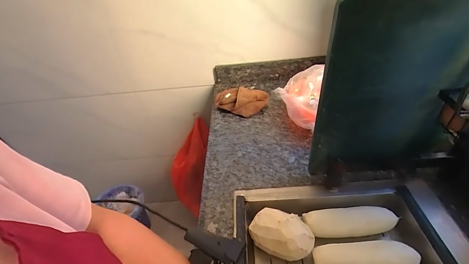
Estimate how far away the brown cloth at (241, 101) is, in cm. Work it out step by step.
Edges: (216, 95), (266, 104)
Real size ≈ 17.7 cm
Size in pixels = √((266 - 216)² + (104 - 95)²) = 51 px
Focal length ≈ 240 px
Depth = focal length × real size / size in pixels = 240 × 17.7 / 51 = 83.3 cm
